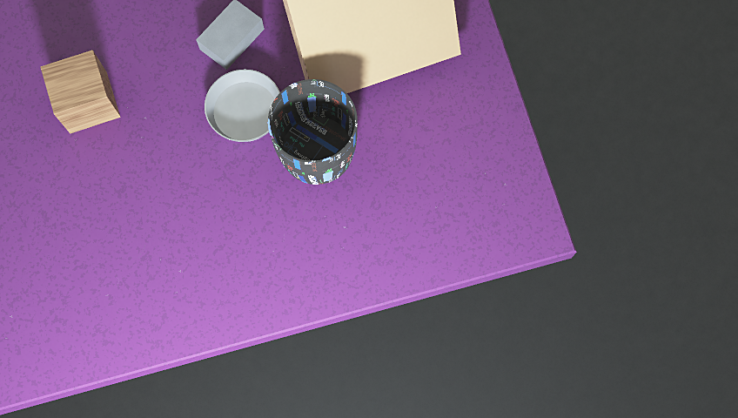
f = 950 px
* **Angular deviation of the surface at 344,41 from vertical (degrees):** 30
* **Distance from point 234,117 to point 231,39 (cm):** 8
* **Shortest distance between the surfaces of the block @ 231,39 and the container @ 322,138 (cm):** 9
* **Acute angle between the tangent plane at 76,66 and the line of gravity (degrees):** 90
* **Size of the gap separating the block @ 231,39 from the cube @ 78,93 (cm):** 10
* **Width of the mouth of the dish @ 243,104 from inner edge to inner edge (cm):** 8
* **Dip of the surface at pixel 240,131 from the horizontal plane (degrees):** 0
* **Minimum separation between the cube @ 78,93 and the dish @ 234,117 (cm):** 9
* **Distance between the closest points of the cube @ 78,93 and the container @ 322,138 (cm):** 17
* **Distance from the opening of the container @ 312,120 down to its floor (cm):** 8
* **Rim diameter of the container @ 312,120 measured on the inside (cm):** 8
